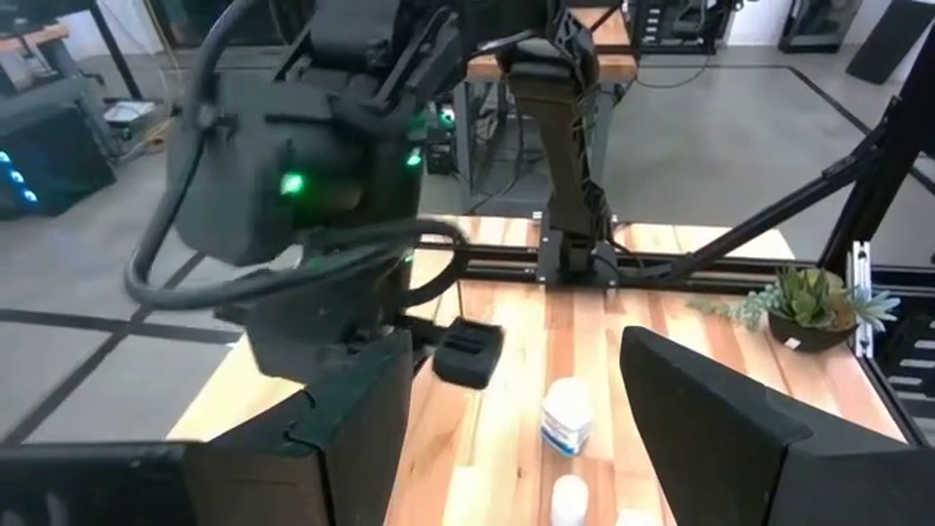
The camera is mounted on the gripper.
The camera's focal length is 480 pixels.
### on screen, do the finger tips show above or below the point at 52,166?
The finger tips appear below the point at 52,166 in the photo.

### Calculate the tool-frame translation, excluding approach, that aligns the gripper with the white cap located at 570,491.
You'd move 8.1 cm to the right and 29.0 cm down.

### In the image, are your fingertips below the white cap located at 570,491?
No.

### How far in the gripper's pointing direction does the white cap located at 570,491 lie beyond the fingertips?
Something like 24.6 cm.

